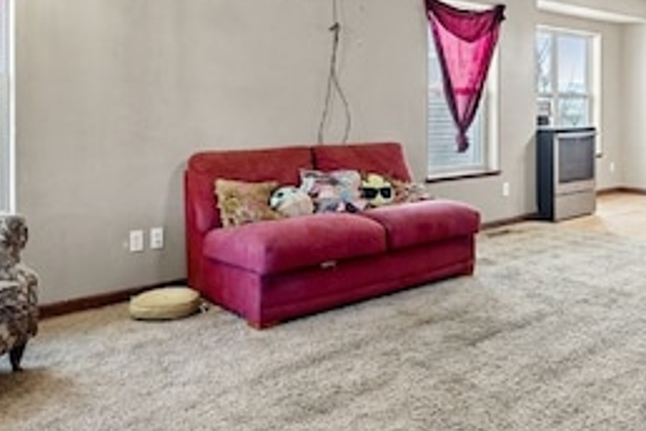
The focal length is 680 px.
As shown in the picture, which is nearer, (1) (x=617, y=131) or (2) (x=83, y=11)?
(2) (x=83, y=11)

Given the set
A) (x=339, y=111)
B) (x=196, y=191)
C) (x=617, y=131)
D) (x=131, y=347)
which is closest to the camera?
(x=131, y=347)

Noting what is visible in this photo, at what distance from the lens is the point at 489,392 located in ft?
9.15

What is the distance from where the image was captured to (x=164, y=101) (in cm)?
423

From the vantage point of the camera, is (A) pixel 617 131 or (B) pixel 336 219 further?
(A) pixel 617 131

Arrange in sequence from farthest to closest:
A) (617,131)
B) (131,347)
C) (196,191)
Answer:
(617,131) > (196,191) > (131,347)

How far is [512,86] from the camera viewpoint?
626 cm

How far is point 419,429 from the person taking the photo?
2509 mm

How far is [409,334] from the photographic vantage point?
11.4ft

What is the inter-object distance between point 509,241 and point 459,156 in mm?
947

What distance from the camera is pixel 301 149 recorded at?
15.1 ft

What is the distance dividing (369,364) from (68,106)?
2.18 metres

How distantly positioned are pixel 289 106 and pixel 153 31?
3.57 ft

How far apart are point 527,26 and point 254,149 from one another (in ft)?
10.8

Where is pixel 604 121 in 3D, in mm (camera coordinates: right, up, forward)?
(3552, 1193, 8174)

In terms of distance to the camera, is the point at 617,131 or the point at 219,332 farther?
the point at 617,131

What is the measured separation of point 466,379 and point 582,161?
4.51 metres

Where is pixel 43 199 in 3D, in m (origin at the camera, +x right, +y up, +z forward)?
(-1.49, 0.12, 3.88)

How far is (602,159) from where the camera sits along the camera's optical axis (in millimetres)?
8262

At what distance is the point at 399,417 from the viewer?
2611mm

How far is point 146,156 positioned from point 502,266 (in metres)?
2.49

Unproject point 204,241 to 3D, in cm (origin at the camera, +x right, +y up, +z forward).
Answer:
(-65, -12, 401)

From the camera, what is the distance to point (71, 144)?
3934 millimetres
